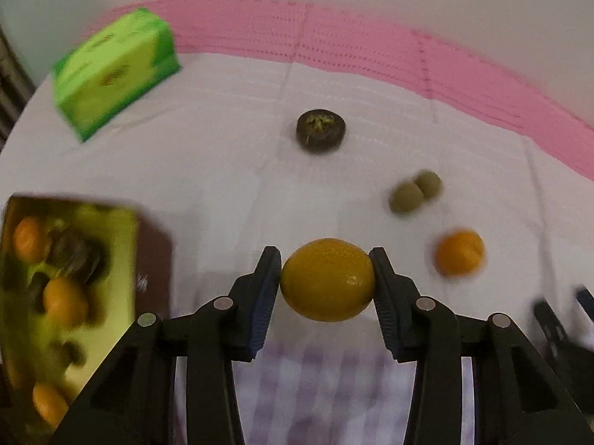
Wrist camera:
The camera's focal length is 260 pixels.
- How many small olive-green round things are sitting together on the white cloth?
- There are two of them.
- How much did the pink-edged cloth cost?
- Can't tell from the photo.
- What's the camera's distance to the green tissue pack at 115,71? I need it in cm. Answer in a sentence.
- The camera is 16.7 centimetres from the green tissue pack at 115,71.
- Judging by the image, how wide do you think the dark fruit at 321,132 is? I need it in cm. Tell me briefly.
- Looks like 4.0 centimetres.
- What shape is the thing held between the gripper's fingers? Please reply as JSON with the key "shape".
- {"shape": "oval"}
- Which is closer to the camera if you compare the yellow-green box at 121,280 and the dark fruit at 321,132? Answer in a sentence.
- The yellow-green box is the nearer one.
